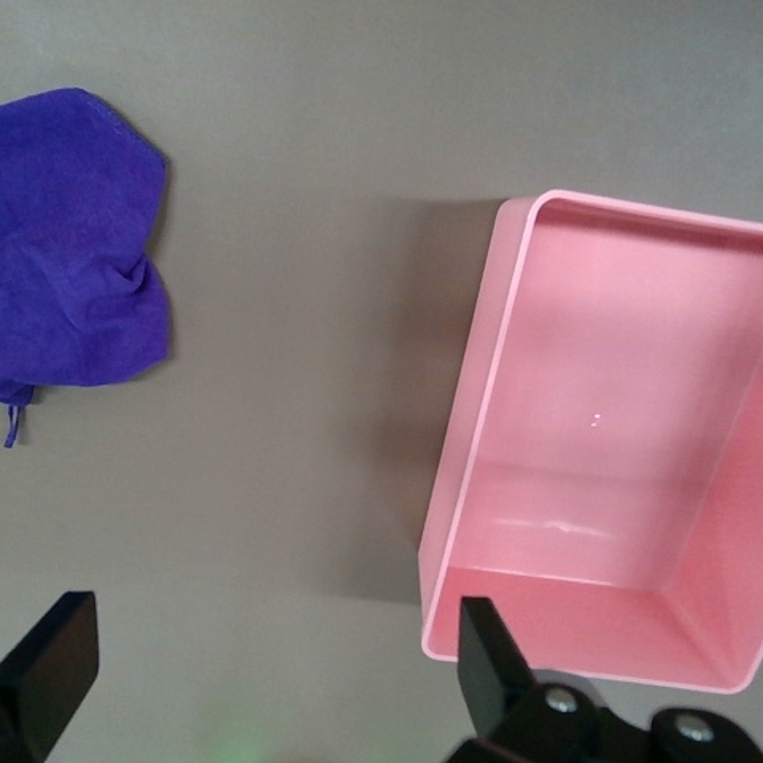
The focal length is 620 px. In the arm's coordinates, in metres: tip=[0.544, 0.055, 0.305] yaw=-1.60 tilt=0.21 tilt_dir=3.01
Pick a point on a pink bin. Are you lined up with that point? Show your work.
Pink bin: at (479, 412)
Where the gripper would land: (313, 334)
Error right in the picture ≈ 0.101 m
Error up in the picture ≈ -0.026 m
Picture right, in the arm's axes = (cos(yaw), sin(yaw)) = (cos(-1.60), sin(-1.60)) = (-0.029, -1.000)
Picture up, in the arm's axes = (-sin(yaw), cos(yaw)) = (1.000, -0.029)
Move = error right * picture right + error up * picture up = 0.101 * (-0.029, -1.000) + (-0.026) * (1.000, -0.029) = (-0.029, -0.100) m
New position = tip + move = (0.544, 0.055) + (-0.029, -0.100) = (0.515, -0.045) m
Length of the move = sqrt((-0.029)^2 + (-0.100)^2) = 0.104 m
Lined up (within 0.02 m)? 0.104 >= 0.02, so no
